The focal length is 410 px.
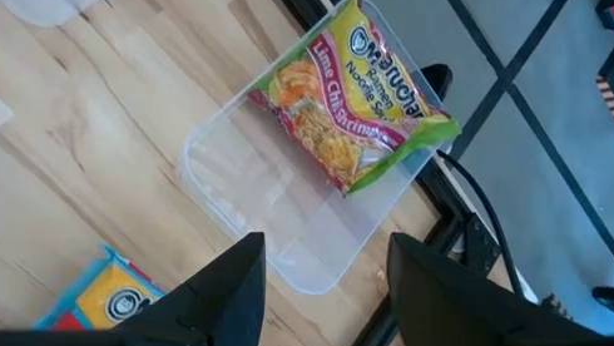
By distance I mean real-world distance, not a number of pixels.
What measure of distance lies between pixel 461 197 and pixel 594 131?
7.551 feet

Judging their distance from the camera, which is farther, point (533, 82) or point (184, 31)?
point (533, 82)

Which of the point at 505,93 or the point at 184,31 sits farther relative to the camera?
the point at 505,93

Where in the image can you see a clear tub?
(261, 204)

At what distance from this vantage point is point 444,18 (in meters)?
1.70

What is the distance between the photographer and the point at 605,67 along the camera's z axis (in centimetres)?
234.8

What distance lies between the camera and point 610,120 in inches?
92.29

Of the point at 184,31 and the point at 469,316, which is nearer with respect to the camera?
the point at 469,316

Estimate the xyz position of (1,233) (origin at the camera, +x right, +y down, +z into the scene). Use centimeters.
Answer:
(-19.7, 3.9, 25.0)

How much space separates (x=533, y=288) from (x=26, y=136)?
2060mm

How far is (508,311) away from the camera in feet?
0.21

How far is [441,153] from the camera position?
42.5 centimetres

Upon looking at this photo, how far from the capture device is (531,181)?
6.283 ft

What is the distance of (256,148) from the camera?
34.5 centimetres

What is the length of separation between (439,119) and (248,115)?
158mm

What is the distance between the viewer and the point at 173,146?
0.31 metres

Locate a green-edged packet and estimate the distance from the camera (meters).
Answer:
(355, 103), 0.317 meters

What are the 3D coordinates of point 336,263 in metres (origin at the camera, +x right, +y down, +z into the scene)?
(0.027, 0.084, 0.375)

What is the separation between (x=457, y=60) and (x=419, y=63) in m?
0.23
